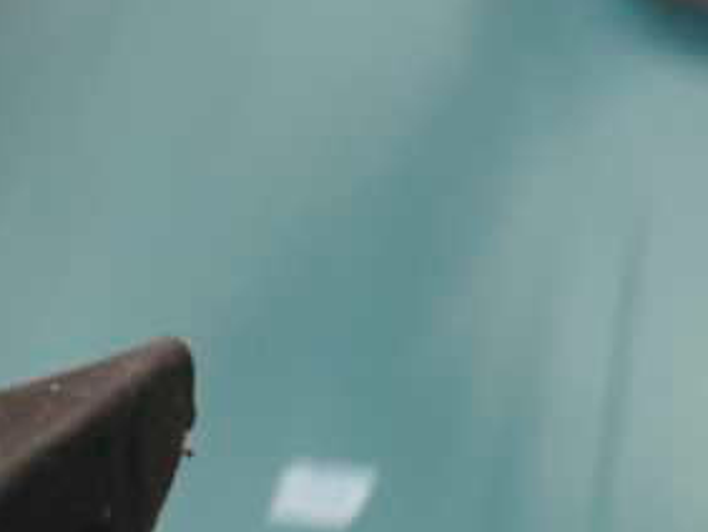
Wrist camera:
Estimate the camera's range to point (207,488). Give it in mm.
approx. 509mm
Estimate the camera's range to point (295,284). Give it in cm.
approx. 55.0cm
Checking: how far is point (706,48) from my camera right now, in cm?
approx. 62.6cm
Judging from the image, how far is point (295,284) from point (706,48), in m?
approx. 0.196m
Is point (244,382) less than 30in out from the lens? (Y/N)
Y
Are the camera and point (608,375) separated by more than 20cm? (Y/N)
Y
